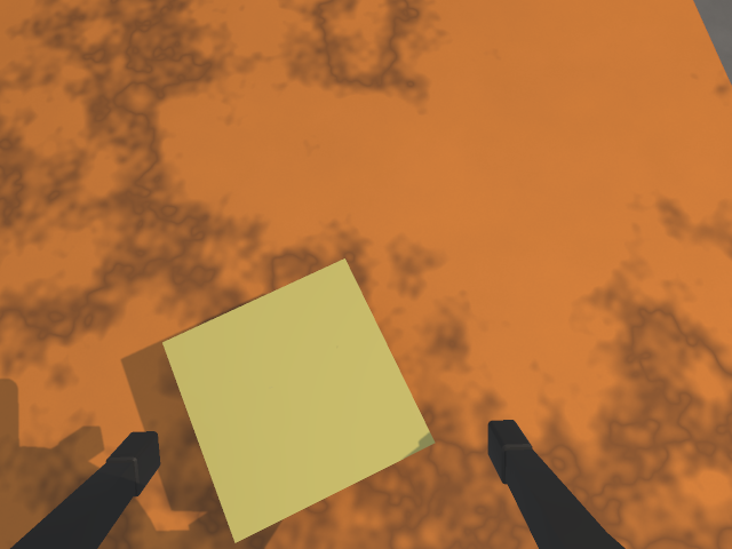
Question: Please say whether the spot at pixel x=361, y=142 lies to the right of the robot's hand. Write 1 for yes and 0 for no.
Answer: 1

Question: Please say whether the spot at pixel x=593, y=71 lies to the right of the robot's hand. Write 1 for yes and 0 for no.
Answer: 1

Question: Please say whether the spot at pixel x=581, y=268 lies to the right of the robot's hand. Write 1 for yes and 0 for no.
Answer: 1

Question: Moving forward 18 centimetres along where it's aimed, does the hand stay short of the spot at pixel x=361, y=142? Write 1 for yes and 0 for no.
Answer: 0

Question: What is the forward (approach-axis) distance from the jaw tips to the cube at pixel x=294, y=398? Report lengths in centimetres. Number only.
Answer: 2.0

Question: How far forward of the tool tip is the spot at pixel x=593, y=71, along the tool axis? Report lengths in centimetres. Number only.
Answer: 13.7

